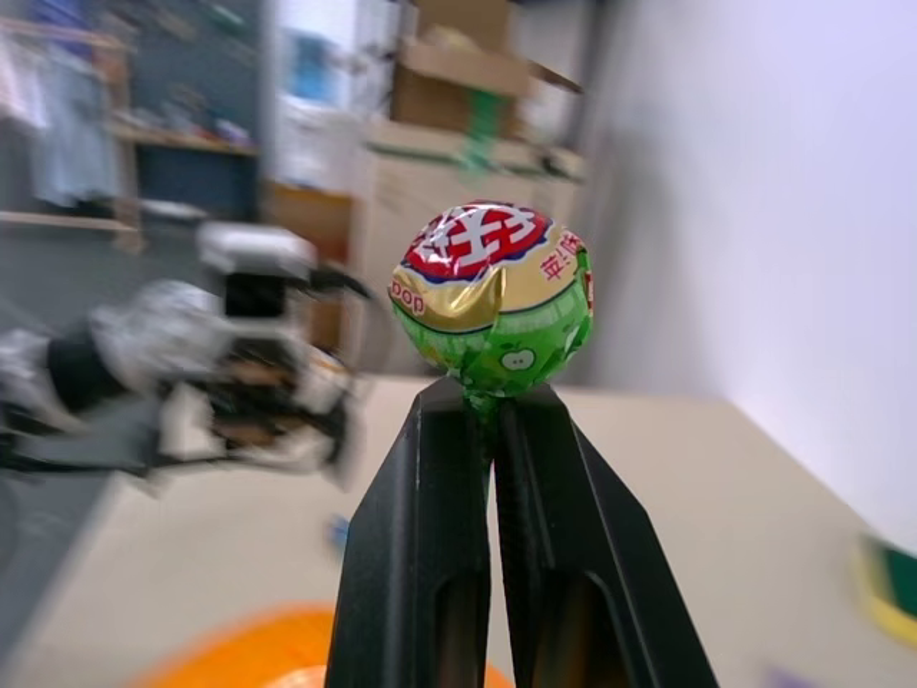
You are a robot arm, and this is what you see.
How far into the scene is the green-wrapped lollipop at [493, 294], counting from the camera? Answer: 72 mm
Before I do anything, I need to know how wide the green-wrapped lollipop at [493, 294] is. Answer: 28 mm
